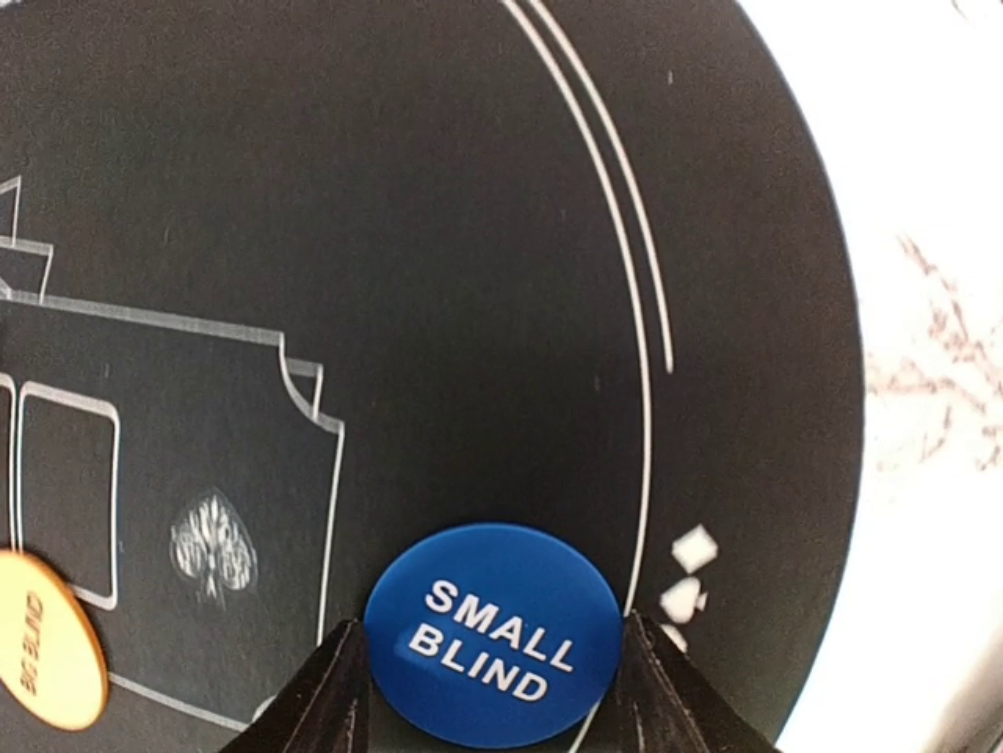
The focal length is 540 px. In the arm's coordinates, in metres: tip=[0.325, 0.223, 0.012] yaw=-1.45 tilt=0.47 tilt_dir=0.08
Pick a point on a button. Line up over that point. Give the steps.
Button: pixel (496, 626)
Going straight down, the gripper lands at: (494, 647)
Error right in the picture ≈ 0.000 m
Error up in the picture ≈ 0.007 m
Picture right, in the arm's axes = (cos(yaw), sin(yaw)) = (cos(-1.45), sin(-1.45)) = (0.121, -0.993)
Picture up, in the arm's axes = (-sin(yaw), cos(yaw)) = (0.993, 0.121)
Move = error right × picture right + error up × picture up = 0.000 × (0.121, -0.993) + 0.007 × (0.993, 0.121) = (0.007, 0.001) m
Target = tip + move = (0.325, 0.223) + (0.007, 0.001) = (0.332, 0.224) m
Distance to move = √(0.007² + 0.001²) = 0.007 m
Lined up to begin with (within 0.02 m)? 0.007 < 0.02, so yes
